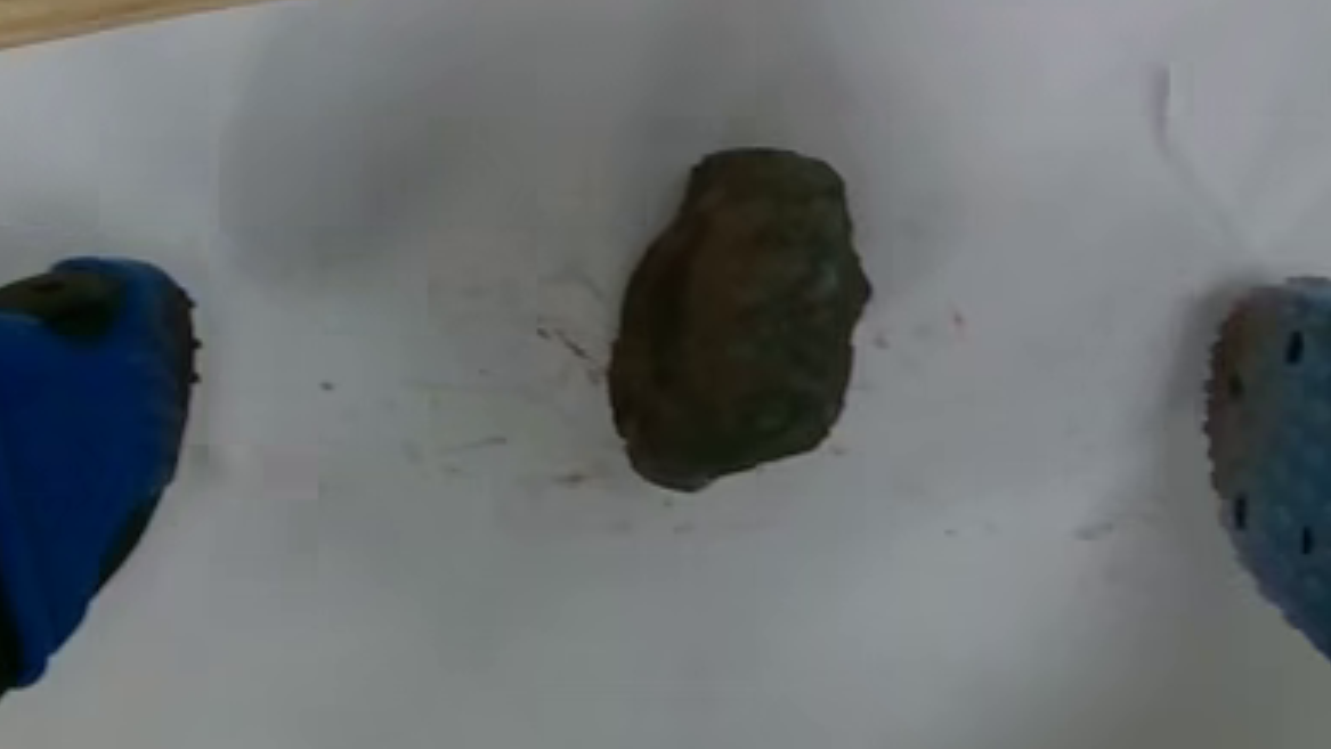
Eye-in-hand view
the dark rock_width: 2.0 cm
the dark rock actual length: 3.0 cm
